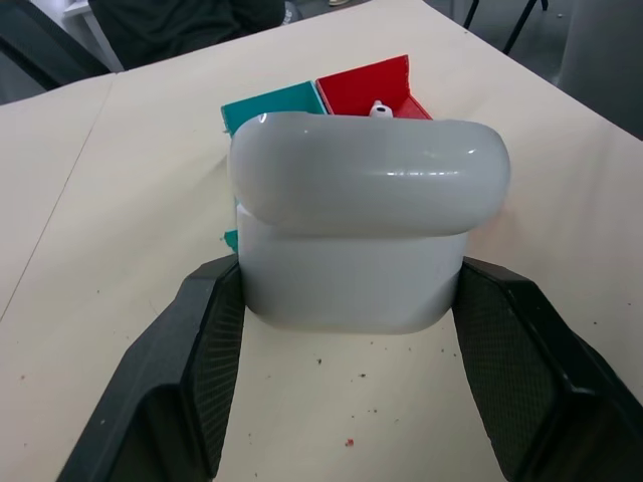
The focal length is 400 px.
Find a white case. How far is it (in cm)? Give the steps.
Pixel: (367, 236)
Opposite edges: (237, 218), (471, 229)
Span in pixels = sqrt((471 - 237)^2 + (229 - 218)^2) = 234 px
Actual span: about 5.0 cm
Depth = focal length * actual span / span in pixels = 400 * 5.0 / 234 = 8.5 cm
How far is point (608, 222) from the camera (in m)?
0.237
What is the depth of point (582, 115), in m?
0.317
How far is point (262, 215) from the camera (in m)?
0.078
